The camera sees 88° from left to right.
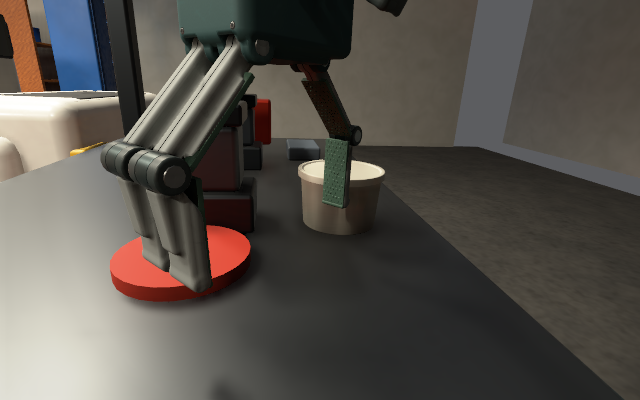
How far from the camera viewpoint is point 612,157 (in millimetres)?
5221

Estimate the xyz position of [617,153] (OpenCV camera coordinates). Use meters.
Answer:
(4.596, -0.718, 5.145)

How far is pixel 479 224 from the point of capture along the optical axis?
2877 mm

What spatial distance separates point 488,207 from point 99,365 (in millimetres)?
3594

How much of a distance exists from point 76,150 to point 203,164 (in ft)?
5.666

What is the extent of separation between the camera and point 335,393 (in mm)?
203

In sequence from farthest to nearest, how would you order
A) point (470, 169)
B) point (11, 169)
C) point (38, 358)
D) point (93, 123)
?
1. point (470, 169)
2. point (93, 123)
3. point (11, 169)
4. point (38, 358)

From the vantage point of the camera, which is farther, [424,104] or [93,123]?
[424,104]

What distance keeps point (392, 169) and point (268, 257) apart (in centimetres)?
451.2

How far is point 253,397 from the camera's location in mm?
198

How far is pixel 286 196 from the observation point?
1.822 feet

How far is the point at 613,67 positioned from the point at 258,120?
671.6 centimetres

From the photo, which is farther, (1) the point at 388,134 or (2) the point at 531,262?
(1) the point at 388,134

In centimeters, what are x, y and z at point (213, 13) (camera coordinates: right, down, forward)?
(-5.9, -10.3, 18.4)

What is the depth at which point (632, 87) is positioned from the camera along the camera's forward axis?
4.925 meters

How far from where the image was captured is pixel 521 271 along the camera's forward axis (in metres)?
2.143

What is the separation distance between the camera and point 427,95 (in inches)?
252.81

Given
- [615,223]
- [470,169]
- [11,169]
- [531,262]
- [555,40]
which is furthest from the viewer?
[555,40]

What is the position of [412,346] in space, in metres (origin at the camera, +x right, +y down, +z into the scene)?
(0.067, 0.107, 0.242)

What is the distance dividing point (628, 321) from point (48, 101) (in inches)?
122.76

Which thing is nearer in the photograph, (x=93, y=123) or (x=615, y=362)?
(x=615, y=362)

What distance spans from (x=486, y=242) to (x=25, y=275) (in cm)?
272.1

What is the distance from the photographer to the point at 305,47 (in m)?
0.214
